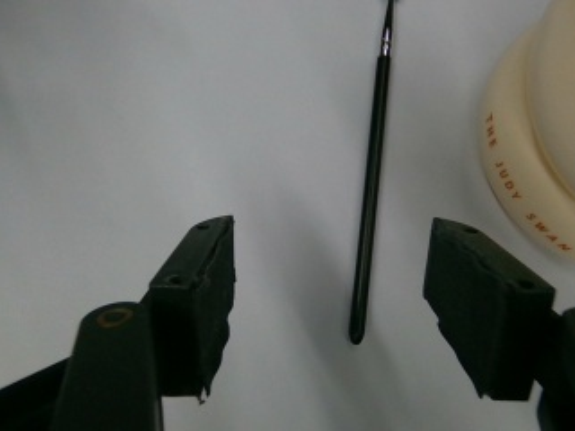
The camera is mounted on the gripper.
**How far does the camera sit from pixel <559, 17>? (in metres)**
around 0.104 m

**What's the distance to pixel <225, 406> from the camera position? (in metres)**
around 0.139 m

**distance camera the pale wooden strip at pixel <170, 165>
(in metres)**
not in view

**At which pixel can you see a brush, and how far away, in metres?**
<371, 191>, 0.149 m

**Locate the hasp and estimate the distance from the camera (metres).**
not visible

